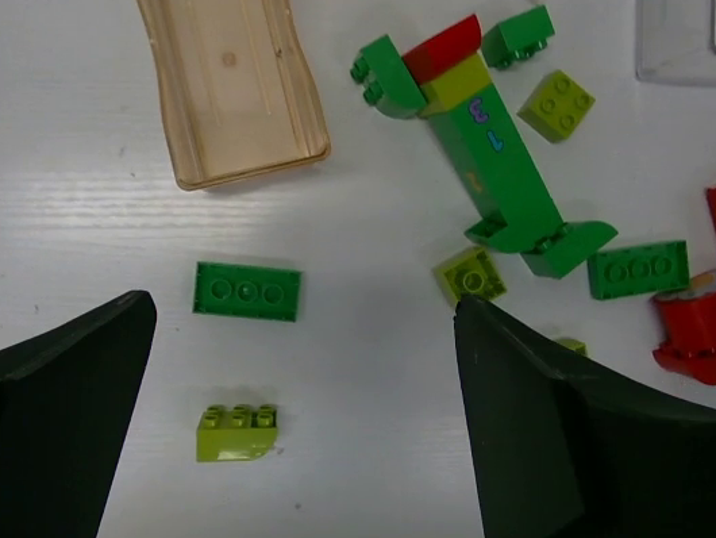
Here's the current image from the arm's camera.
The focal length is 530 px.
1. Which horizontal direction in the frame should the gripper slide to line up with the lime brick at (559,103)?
right
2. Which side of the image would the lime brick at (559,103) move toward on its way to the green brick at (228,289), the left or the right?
left
